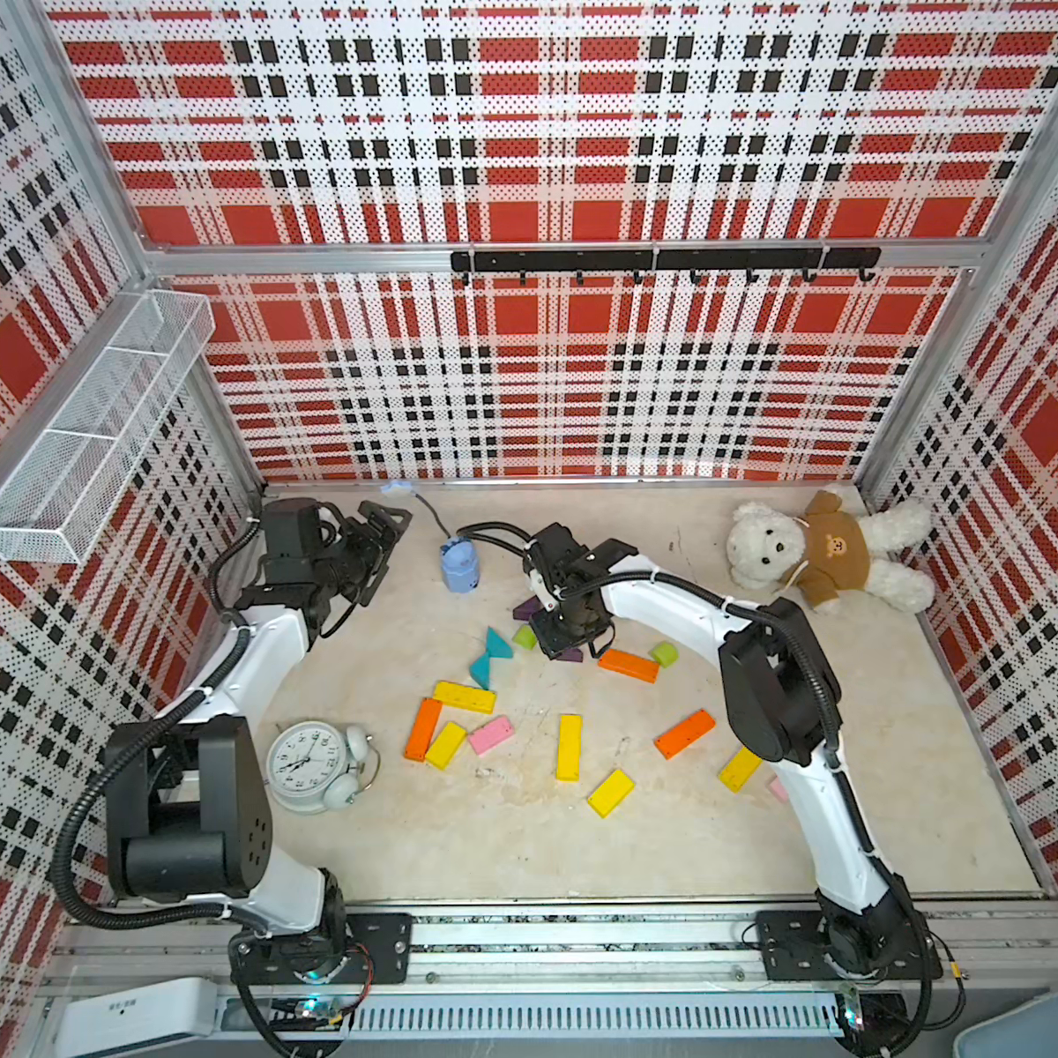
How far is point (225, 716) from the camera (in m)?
0.476
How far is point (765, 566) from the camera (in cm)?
104.4
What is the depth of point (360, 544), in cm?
79.9
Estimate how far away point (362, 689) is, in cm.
97.4
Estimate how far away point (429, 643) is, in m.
1.021
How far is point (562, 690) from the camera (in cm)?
96.4
